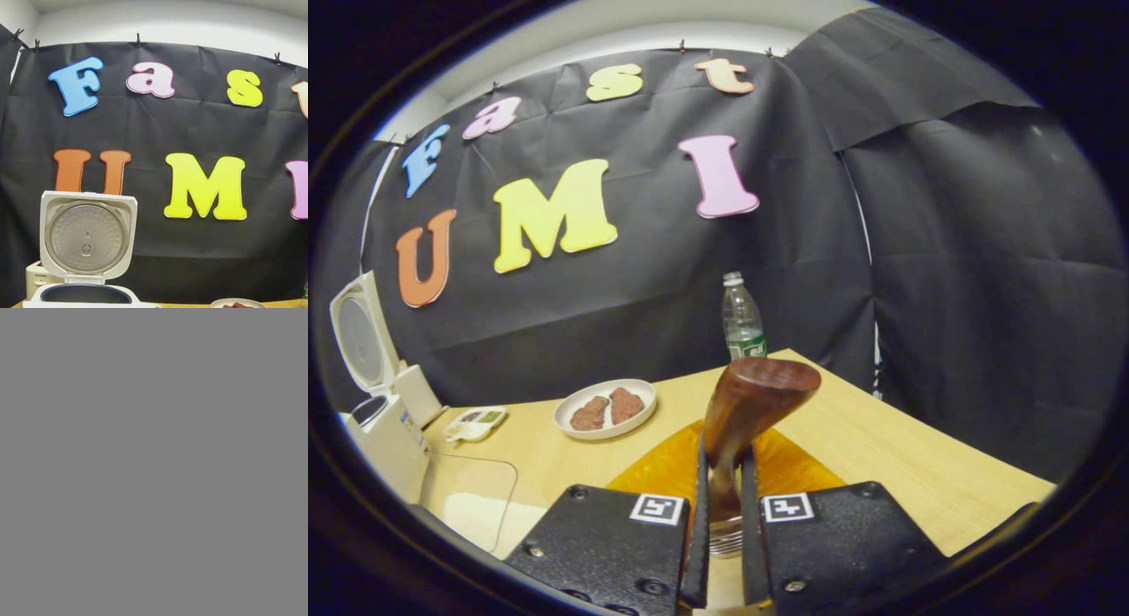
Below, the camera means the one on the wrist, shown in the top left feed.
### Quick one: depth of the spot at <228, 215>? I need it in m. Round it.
around 0.93 metres

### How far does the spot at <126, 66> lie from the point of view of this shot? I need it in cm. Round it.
around 113 centimetres

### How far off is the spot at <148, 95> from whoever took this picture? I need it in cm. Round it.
around 108 centimetres

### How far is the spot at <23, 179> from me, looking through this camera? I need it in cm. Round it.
around 91 centimetres

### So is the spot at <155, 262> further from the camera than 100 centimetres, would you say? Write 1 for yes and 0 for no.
0

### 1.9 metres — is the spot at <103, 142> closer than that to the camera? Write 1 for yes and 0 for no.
1

